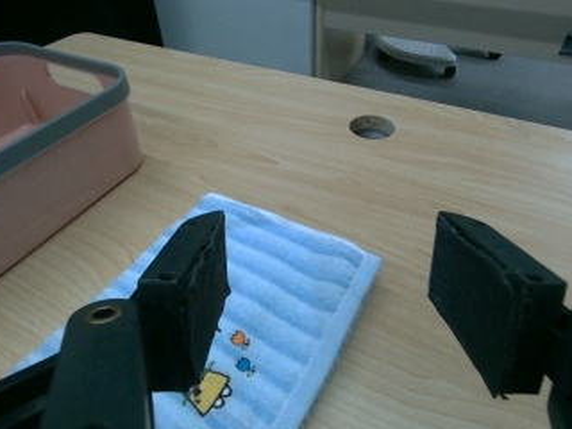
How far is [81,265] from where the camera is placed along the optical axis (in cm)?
29.8

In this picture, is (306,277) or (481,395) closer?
(481,395)

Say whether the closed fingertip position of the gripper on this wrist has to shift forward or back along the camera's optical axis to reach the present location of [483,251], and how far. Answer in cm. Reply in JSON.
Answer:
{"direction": "back", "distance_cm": 3.5}

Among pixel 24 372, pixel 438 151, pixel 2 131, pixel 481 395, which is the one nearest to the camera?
pixel 24 372

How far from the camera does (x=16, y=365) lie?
0.227m

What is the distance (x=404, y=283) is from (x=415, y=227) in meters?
0.057

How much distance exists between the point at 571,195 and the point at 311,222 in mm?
231

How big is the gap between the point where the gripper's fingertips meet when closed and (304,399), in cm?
12.9

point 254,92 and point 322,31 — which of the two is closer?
point 254,92

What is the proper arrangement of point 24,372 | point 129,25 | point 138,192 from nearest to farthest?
point 24,372 → point 138,192 → point 129,25

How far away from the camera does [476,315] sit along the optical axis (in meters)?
0.078

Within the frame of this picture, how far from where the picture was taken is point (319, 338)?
22.9 cm

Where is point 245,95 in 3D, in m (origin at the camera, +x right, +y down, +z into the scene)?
(-0.050, -0.148, 0.485)

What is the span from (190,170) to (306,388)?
240mm

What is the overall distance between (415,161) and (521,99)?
1.562 metres

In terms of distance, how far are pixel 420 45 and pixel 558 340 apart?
6.508 feet

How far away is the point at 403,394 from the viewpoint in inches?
8.63

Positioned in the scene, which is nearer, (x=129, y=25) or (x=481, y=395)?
(x=481, y=395)

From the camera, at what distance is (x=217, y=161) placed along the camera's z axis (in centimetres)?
38.6

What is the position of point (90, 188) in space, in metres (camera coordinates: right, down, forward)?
(-0.167, -0.022, 0.335)

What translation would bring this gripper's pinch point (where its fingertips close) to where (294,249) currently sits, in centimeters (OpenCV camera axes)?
(-0.6, 1.8, 16.6)

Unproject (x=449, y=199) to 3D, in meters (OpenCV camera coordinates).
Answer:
(0.143, -0.013, 0.335)

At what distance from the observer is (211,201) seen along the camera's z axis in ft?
1.030

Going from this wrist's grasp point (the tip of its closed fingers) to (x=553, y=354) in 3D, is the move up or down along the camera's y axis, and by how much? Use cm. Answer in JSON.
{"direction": "down", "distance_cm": 1.8}

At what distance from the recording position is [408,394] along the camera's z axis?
0.219 metres

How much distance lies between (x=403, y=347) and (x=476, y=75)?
1.870 metres

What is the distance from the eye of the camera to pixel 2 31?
1.251m
